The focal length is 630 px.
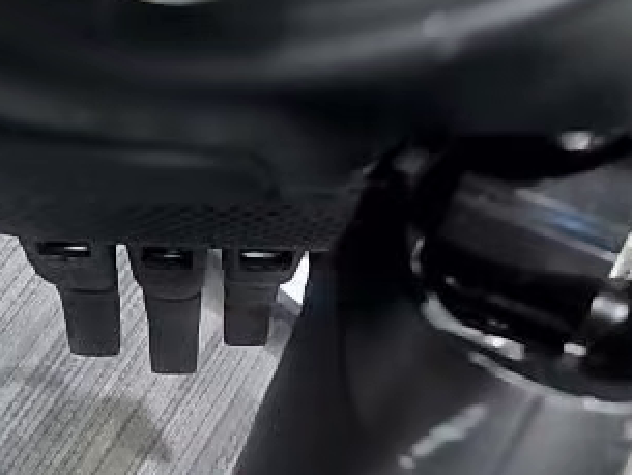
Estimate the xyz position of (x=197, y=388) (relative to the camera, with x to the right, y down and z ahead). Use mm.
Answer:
(-123, 157, 638)

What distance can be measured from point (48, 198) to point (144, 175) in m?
0.014

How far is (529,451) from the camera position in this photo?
0.059 m

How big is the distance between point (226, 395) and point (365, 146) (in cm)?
62.4

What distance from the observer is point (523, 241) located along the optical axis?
6.4cm

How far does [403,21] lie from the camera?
0.170ft

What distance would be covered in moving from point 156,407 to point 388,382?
0.602m

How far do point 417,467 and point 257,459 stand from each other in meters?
0.022

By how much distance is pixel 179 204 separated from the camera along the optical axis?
0.071 meters

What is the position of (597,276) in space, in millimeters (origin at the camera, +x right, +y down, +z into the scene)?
(27, 4, 65)

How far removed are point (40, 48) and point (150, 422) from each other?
2.006ft

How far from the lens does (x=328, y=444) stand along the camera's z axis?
0.208 feet

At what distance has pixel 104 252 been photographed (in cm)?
11.9

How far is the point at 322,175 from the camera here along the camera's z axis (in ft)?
0.210

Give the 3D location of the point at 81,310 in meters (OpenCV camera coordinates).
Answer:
(-0.059, 0.018, 0.154)

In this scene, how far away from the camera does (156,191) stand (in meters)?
0.067

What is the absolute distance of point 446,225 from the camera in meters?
0.064
